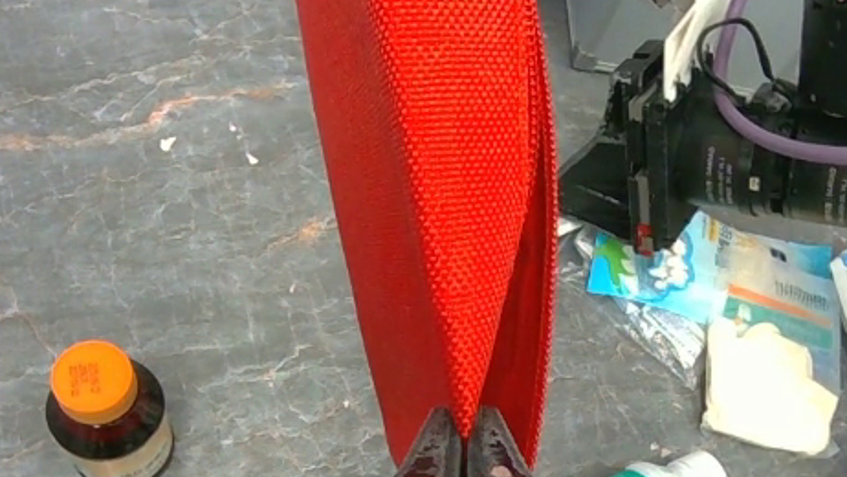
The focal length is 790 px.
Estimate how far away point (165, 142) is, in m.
0.451
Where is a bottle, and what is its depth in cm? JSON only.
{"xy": [105, 411], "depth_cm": 29.1}
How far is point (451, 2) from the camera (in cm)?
13.0
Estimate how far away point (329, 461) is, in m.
0.401
